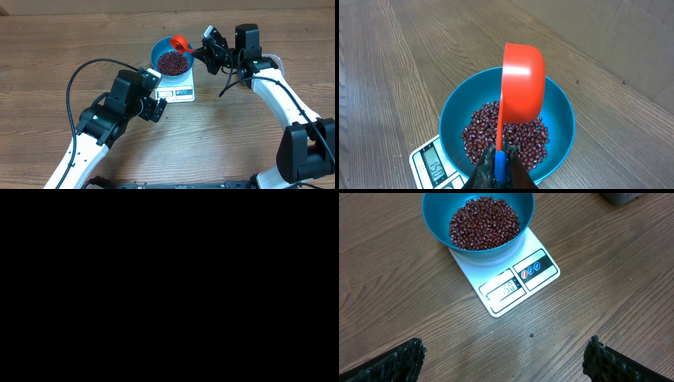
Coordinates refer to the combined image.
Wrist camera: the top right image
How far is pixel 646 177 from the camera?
254mm

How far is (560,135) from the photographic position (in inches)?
8.87

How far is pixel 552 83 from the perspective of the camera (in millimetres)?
237

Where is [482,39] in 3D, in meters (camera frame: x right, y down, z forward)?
(-0.064, -0.155, 0.483)

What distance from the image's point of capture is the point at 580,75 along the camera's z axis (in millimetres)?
383

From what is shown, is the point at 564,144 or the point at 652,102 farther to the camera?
the point at 652,102

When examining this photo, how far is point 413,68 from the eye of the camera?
0.42m

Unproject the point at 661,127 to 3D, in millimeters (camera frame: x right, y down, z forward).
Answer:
(278, 60, 300)

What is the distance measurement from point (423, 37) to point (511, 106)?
500 millimetres

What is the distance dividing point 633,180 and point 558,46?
328 mm

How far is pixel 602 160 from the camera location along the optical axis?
270 mm

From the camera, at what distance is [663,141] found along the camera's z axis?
28.5 centimetres

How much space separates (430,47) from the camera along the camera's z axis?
0.47 metres

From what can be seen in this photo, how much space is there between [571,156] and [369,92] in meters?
0.44

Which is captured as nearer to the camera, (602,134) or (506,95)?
(506,95)

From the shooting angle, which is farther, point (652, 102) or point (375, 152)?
point (652, 102)

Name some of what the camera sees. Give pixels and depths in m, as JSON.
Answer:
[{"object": "scoop", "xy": [523, 86], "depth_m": 0.101}, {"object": "beans", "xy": [480, 130], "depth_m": 0.250}]

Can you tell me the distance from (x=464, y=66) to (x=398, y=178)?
0.860 feet
